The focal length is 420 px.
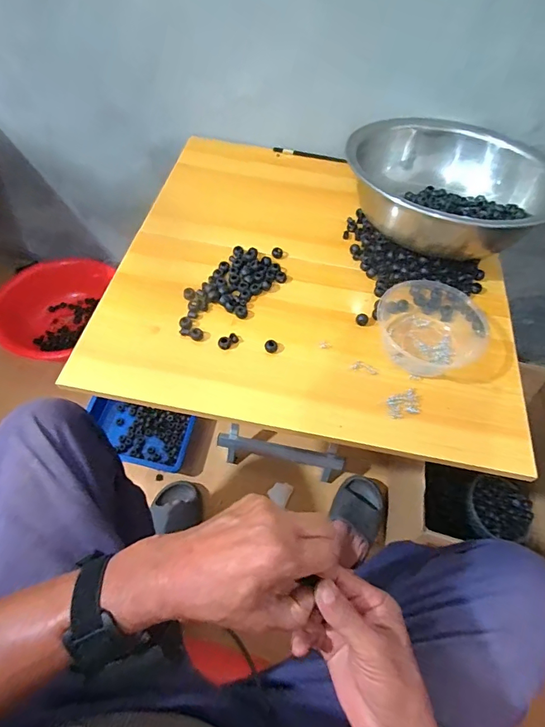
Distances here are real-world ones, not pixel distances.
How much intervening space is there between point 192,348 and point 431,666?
0.437 meters

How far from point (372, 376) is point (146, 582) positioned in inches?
14.30

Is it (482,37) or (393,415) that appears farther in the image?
(482,37)

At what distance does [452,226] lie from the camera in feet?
1.918

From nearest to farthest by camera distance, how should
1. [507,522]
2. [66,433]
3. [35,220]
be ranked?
[66,433]
[507,522]
[35,220]

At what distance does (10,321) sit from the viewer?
3.382ft

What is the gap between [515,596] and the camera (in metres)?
0.416

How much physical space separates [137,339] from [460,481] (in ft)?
2.269

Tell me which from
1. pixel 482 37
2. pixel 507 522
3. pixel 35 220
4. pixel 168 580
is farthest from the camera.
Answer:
pixel 35 220

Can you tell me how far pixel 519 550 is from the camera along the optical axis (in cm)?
46.5

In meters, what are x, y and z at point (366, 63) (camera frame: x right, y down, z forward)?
(0.171, -0.546, 0.763)

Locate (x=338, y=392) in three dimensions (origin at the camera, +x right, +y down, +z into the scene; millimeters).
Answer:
(84, 37, 535)

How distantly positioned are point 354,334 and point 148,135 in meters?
0.578

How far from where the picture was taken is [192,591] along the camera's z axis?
28.3 cm

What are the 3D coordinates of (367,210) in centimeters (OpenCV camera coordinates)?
(14.8, -23.7, 65.0)

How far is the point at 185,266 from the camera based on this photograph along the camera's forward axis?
23.89 inches

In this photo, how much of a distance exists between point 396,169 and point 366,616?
620 millimetres

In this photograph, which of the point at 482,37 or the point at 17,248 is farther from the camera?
the point at 17,248

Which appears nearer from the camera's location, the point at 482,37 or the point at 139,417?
the point at 482,37

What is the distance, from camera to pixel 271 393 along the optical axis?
0.536 meters

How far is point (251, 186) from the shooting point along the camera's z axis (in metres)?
0.775

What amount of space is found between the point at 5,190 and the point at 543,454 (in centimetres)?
134.2

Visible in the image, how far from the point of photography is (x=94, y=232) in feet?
3.353
